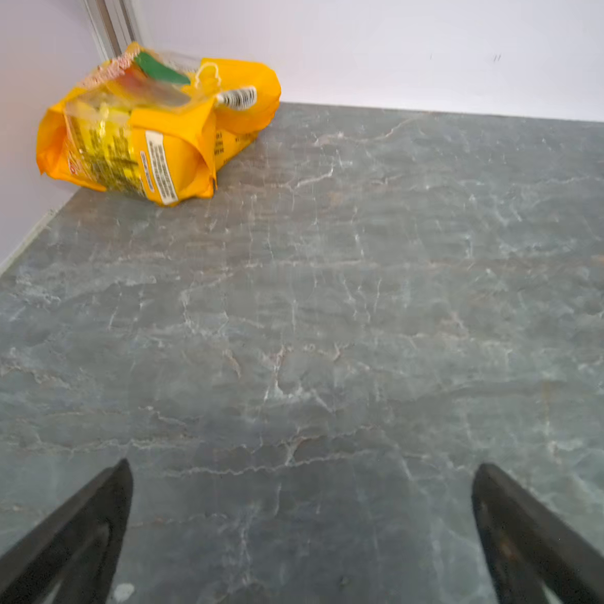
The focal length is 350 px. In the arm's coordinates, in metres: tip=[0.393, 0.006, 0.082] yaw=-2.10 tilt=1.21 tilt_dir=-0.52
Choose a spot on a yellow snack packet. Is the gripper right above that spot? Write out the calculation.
Yellow snack packet: at (144, 131)
Going straight down, the gripper lands at: (292, 540)
Error right in the image: about -0.095 m
Error up in the image: about 0.205 m
Image right, in the arm's axes = (cos(yaw), sin(yaw)) = (cos(-2.10), sin(-2.10)) = (-0.505, -0.863)
Image up, in the arm's axes = (-sin(yaw), cos(yaw)) = (0.863, -0.505)
Move = error right * image right + error up * image up = -0.095 * (-0.505, -0.863) + 0.205 * (0.863, -0.505) = (0.225, -0.022) m
Goal = tip + move = (0.393, 0.006) + (0.225, -0.022) = (0.618, -0.016) m
Distance to move = sqrt(0.225^2 + (-0.022)^2) = 0.226 m
Lined up (within 0.02 m)? 0.226 >= 0.02, so no
